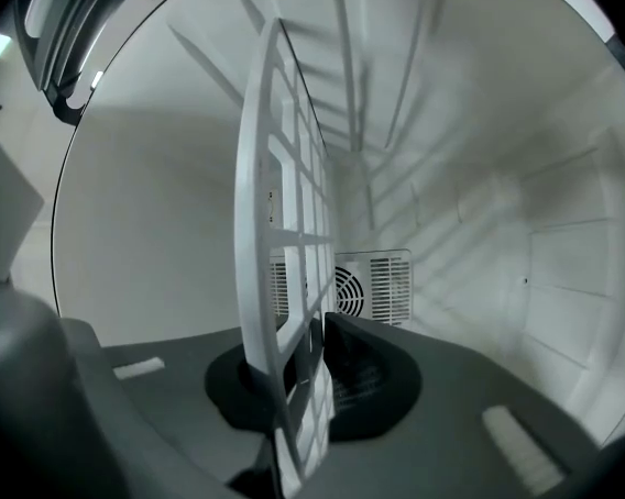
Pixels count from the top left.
<question>Estimate how far from the lens point (424, 313) is. [centimetres] A rough figure will do. Leave out the unit.</question>
<answer>18</answer>
<question>Tell me the distance from the viewpoint to the fan vent at pixel (376, 284). [centimetres] A rough figure will do. Leave out the unit.</question>
<answer>19</answer>
<question>Distance, point (395, 283) to point (209, 140)? [centimetres] A rough figure will do. Leave out the unit.</question>
<answer>26</answer>
